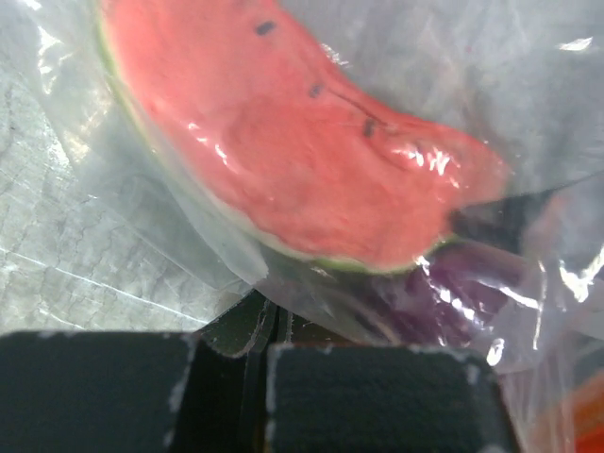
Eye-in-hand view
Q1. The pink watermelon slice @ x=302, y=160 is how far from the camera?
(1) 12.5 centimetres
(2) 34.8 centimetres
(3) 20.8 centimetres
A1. 1

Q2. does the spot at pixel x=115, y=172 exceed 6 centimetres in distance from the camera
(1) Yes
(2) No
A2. 1

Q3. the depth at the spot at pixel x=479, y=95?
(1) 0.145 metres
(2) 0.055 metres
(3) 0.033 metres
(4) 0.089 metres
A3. 1

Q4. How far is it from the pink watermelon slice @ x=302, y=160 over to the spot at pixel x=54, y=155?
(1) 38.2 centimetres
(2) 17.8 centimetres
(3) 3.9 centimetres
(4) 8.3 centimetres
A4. 4

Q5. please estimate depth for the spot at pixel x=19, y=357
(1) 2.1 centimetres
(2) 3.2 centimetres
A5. 2

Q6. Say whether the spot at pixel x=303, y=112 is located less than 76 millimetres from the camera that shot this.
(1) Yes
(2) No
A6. 2

